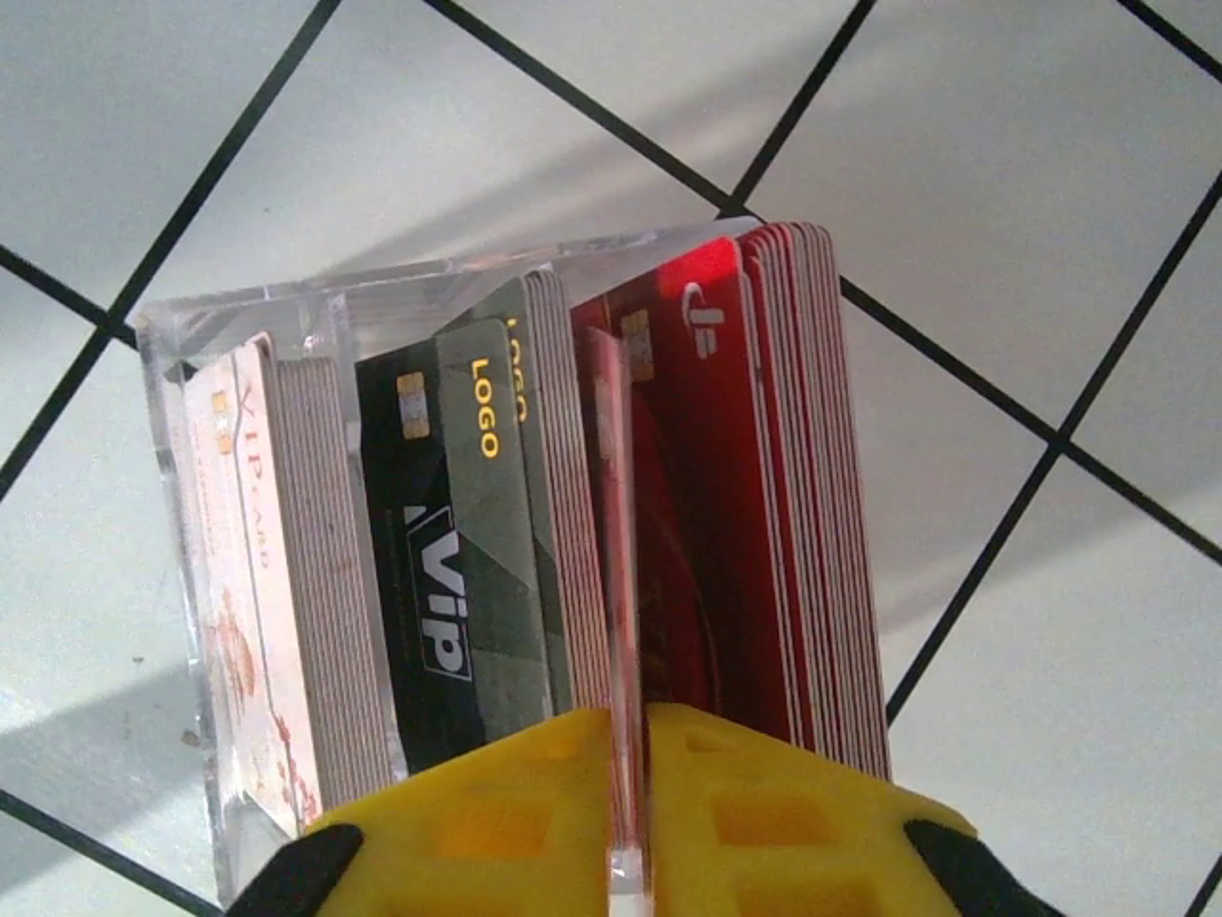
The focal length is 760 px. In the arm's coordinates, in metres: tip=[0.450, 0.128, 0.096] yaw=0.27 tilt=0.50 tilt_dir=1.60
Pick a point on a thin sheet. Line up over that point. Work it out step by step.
Thin sheet: pixel (610, 497)
Where the gripper would land: (615, 714)
Offset right in the picture ≈ 0.000 m
Offset up in the picture ≈ 0.030 m
Picture right, in the arm's axes = (cos(yaw), sin(yaw)) = (cos(0.27), sin(0.27)) = (0.964, 0.267)
Picture up, in the arm's axes = (-sin(yaw), cos(yaw)) = (-0.267, 0.964)
Move = offset right × picture right + offset up × picture up = 0.000 × (0.964, 0.267) + 0.030 × (-0.267, 0.964) = (-0.008, 0.029) m
Goal = tip + move = (0.450, 0.128) + (-0.008, 0.029) = (0.442, 0.157) m
Distance to move = √((-0.008)² + 0.029²) = 0.030 m
Already lined up (within 0.02 m)? 0.030 ≥ 0.02, so no
